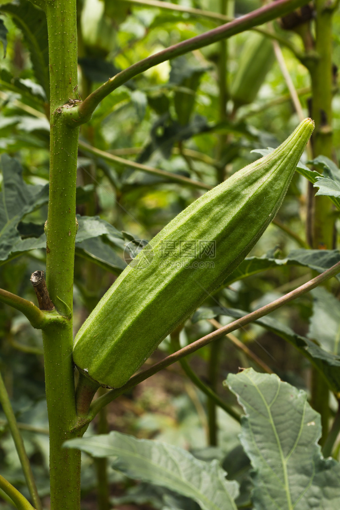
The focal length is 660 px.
Depth estimate for the cut branch stub at (41, 291), please.
a) 13.3 cm
b) 26.6 cm
Answer: b) 26.6 cm
What distance separates point (100, 364) from the camera?
a) 5.9 cm
b) 12.6 cm
c) 58.7 cm
d) 27.2 cm
Answer: d) 27.2 cm
Distance of the ridged okra pod at (183, 265) from the lens?
a) 28.0 cm
b) 39.2 cm
Answer: a) 28.0 cm
Along the viewing direction, how far away is point (56, 406)?
a) 42.4 cm
b) 17.4 cm
c) 27.2 cm
Answer: c) 27.2 cm
Quick one: depth of point (112, 352)?
a) 13.1 cm
b) 27.4 cm
Answer: b) 27.4 cm
i need the depth for point (57, 265)
a) 10.1 cm
b) 6.2 cm
c) 27.1 cm
d) 16.6 cm
Answer: c) 27.1 cm
What distance separates the ridged okra pod at (183, 265) from the cut branch stub at (41, 291)?
a) 3.0 cm
b) 6.0 cm
Answer: b) 6.0 cm
